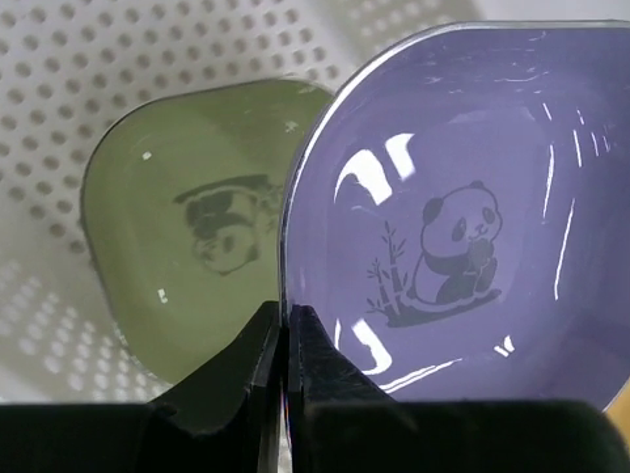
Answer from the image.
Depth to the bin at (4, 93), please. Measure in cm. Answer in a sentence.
From where the picture was taken, the bin at (4, 93) is about 22.5 cm away.

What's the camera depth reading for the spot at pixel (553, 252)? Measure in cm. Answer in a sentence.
The camera is separated from the spot at pixel (553, 252) by 18.1 cm.

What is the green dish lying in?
The green dish is lying in a white basket with holes in it.

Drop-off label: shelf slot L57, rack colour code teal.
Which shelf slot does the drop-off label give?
The label gives shelf slot L57.

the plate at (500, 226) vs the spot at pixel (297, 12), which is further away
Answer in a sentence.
Of the plate at (500, 226) and the spot at pixel (297, 12), the more distant from the viewpoint is the spot at pixel (297, 12).

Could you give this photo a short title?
Panda dishes at the gripper

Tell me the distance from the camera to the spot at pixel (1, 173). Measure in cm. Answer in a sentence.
Looking through the camera, the spot at pixel (1, 173) is about 22.9 cm away.

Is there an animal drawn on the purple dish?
Yes, the purple dish has an animal drawn on it.

